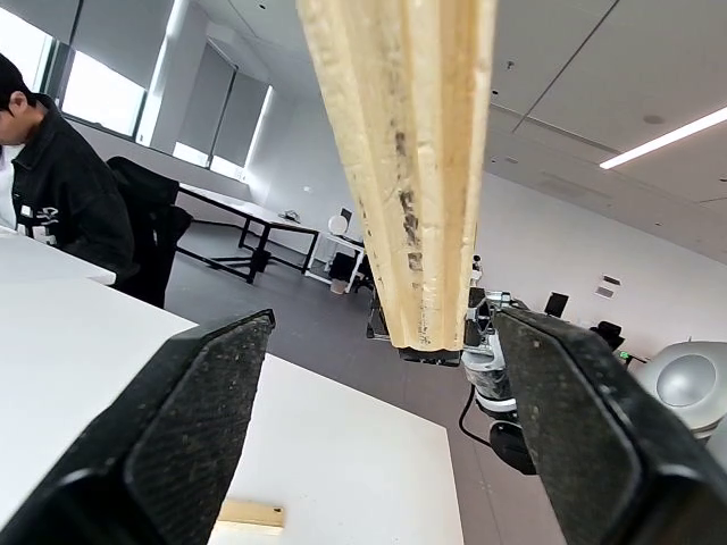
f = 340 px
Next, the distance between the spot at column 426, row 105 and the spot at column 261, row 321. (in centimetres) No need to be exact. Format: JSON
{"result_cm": 7}
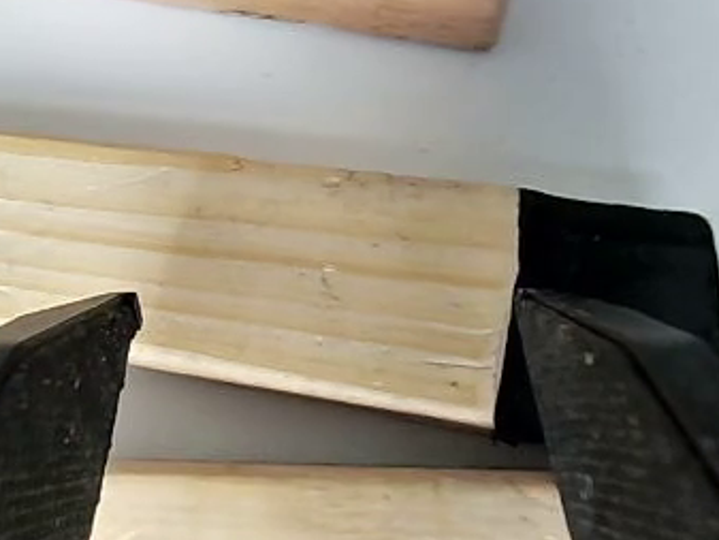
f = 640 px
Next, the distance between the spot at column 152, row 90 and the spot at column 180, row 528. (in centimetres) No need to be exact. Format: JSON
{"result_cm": 9}
